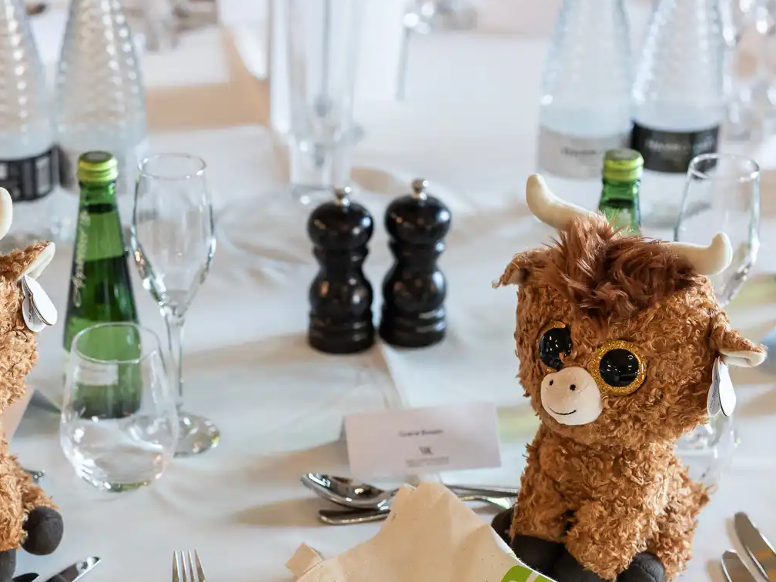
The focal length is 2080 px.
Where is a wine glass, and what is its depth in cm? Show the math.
Position in the image: (697, 224)
Edges: (706, 483), (724, 153)
Size in pixels = sqrt((724 - 706)^2 + (483 - 153)^2) = 330 px
Physical size ≈ 24.7 cm
Distance from the camera = focal length * physical size / size in pixels = 2080 * 24.7 / 330 = 155.7 cm
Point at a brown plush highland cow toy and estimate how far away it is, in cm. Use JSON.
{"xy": [613, 396], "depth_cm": 123.5}
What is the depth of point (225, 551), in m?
1.396
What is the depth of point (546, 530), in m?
1.321
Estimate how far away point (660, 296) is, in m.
1.210
